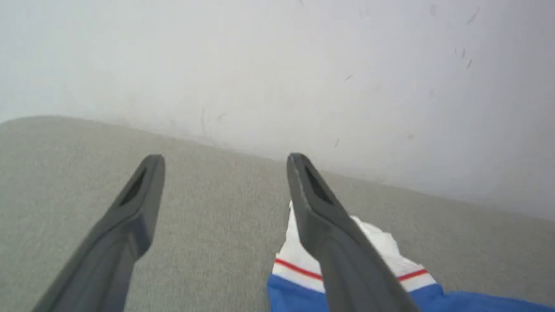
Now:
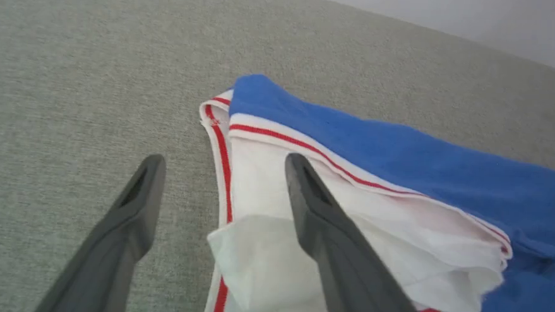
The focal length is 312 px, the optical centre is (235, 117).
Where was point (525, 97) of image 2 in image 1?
[523, 265]
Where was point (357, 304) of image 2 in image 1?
on the gripper
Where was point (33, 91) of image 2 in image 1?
hidden
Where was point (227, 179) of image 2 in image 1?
out of view
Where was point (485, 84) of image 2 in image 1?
[482, 255]
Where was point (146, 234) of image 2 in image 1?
on the gripper
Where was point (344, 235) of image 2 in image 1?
on the gripper
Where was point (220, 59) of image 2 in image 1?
[243, 250]
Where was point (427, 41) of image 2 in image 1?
[423, 211]
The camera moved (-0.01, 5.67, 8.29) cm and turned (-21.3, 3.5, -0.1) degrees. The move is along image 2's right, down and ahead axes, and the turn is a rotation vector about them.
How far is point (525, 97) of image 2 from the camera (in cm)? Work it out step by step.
Match in image 1: (523, 265)
Lens distortion: too large to triangulate
Estimated depth: about 33.6 cm
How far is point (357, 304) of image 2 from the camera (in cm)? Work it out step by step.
Match in image 1: it moves with the camera, so can't triangulate
Estimated depth: about 5.9 cm
